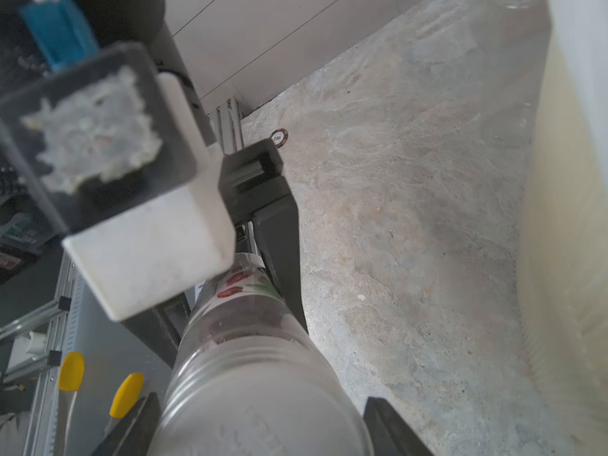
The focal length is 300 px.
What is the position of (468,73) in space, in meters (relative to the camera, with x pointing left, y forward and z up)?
(-0.224, 0.468, 0.200)

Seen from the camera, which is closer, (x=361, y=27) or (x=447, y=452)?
(x=447, y=452)

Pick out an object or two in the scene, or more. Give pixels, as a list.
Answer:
- red-white label (239,281)

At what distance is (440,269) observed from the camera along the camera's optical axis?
0.372m

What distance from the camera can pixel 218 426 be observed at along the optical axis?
0.067 meters

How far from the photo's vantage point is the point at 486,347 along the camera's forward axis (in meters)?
0.325

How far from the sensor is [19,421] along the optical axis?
0.571 m

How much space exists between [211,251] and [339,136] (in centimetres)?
48.2

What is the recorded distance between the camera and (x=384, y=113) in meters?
0.498

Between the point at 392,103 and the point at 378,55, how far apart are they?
0.364 ft

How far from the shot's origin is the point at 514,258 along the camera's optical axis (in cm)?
34.9

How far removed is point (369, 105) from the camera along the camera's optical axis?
51.8 centimetres

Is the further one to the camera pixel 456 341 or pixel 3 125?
pixel 456 341

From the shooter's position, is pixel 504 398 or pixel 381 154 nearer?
pixel 504 398

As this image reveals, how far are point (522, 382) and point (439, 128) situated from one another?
29.7cm

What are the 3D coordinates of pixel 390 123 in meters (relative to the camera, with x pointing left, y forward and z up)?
(-0.125, 0.486, 0.146)

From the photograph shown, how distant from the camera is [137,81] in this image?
51 millimetres

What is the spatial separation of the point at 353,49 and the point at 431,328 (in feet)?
1.564
